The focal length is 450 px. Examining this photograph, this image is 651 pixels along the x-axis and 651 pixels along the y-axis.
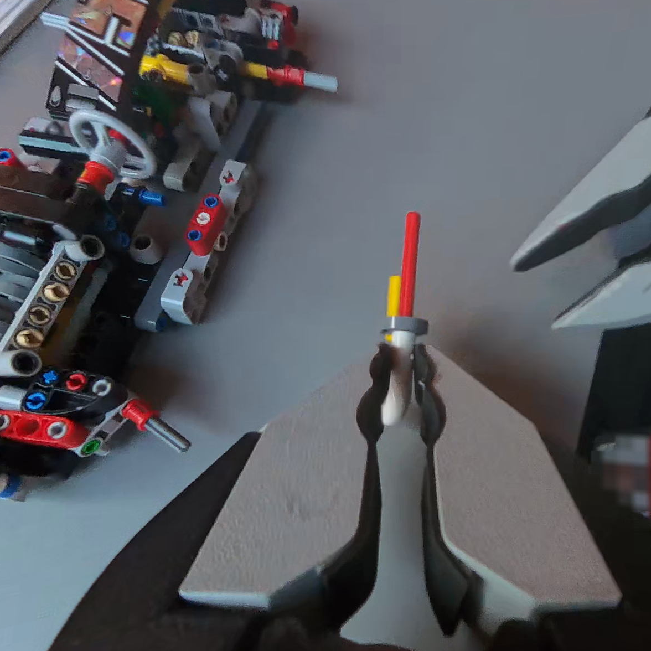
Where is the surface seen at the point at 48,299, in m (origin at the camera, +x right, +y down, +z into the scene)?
(-0.080, -0.005, 0.154)

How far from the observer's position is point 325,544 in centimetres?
6.8

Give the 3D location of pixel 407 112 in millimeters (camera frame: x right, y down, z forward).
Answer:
(44, -103, 234)

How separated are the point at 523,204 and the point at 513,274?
0.039m

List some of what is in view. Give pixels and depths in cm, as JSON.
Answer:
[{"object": "long red rod", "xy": [412, 261], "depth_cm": 14.9}, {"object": "shorter yellow rod", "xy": [393, 296], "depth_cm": 15.2}, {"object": "white steering wheel", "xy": [111, 143], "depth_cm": 15.7}]

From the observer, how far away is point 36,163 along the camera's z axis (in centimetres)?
23.0

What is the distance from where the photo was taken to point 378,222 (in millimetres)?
204

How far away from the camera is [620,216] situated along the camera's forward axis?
0.148m

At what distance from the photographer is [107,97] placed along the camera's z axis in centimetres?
17.2

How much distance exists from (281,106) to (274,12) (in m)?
0.037

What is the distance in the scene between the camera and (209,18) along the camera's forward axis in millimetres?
238

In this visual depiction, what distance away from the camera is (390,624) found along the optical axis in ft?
0.419

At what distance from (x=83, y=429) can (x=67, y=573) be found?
4.7 centimetres

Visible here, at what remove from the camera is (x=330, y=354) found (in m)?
0.175

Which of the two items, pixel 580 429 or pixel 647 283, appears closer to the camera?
pixel 647 283

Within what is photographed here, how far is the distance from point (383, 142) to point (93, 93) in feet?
0.380
